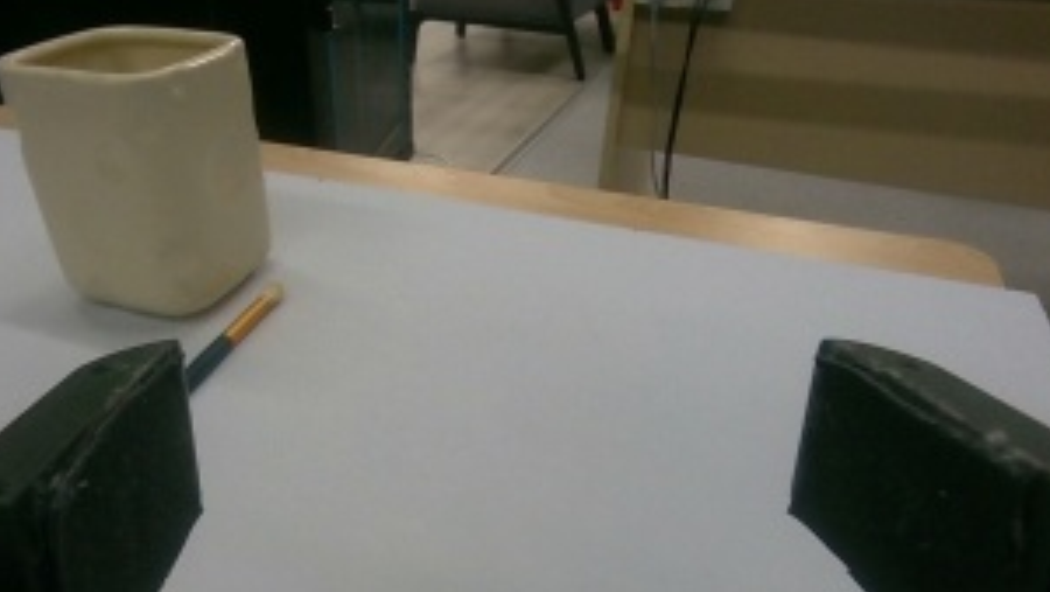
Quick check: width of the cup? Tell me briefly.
Around 98 mm across.
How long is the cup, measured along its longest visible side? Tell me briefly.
I'd say 138 mm.
